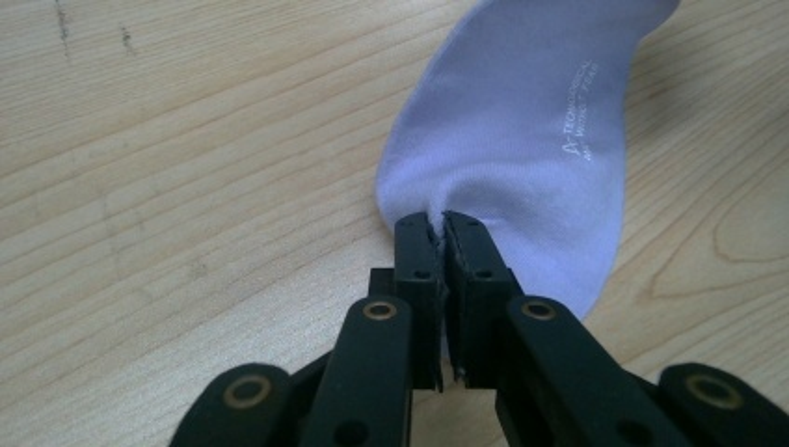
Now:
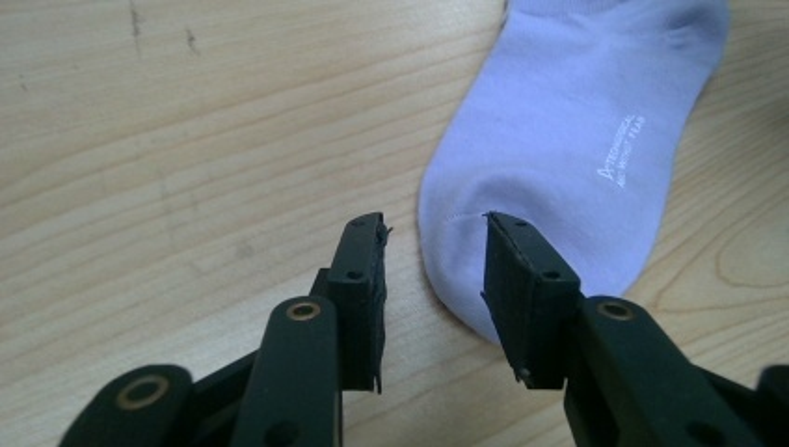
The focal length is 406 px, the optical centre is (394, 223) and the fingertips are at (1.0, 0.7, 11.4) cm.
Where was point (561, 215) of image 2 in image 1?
[535, 210]
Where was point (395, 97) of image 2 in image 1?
[355, 84]
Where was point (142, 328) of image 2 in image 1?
[89, 367]
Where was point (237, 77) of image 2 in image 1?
[180, 76]
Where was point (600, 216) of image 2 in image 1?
[575, 204]
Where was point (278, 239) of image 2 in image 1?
[234, 253]
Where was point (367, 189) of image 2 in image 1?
[329, 189]
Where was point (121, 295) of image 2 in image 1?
[65, 331]
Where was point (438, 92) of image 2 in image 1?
[402, 74]
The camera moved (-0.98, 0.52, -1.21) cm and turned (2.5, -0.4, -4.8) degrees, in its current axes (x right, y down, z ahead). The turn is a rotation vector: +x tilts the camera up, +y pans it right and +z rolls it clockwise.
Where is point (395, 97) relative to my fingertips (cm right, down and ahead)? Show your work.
Match in image 1: (355, 84)
Lens distortion: small
Corrected for the turn = (355, 84) rotated by (-2.5, 0.4, 4.8) degrees = (369, 101)
Shift in x = 369 - 395 = -26 px
Pixels from centre = 369 - 394 = -25 px
Depth = (focal length * move right - pixels from centre * move ahead) / shift = (406 * (-0.98) - (-25) * (-1.21)) / (-26) = (-397.88 - 30.25) / (-26) = -428.13 / (-26) = 16.5 cm
Right of the camera = (x - centre x) * depth / focal length = (395 - 394) * 16.5 / 406 = 0.0 cm
Down from the camera = (y - centre y) * depth / focal length = (97 - 223) * 16.5 / 406 = -5.1 cm
Offset = (right, down, depth) - fingertips = (0.0, -5.1, 16.5) - (1.0, 0.7, 11.4) = (-1.0, -5.8, 5.1) cm
Between the fingers? no
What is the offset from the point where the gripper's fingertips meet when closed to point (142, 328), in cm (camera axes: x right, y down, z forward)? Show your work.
Match in image 1: (89, 367)
Lens distortion: small
Corrected for the turn = (89, 367) rotated by (-2.5, 0.4, 4.8) degrees = (77, 360)
Shift in x = 77 - 142 = -65 px
Pixels from centre = 77 - 394 = -317 px
Depth = (focal length * move right - pixels from centre * move ahead) / shift = (406 * (-0.98) - (-317) * (-1.21)) / (-65) = (-397.88 - 383.57) / (-65) = -781.45 / (-65) = 12.0 cm
Right of the camera ~ -7.6 cm
Down from the camera ~ 3.1 cm
Offset = (right, down, depth) - fingertips = (-7.6, 3.1, 12.0) - (1.0, 0.7, 11.4) = (-8.6, 2.4, 0.6) cm
Between the fingers? no
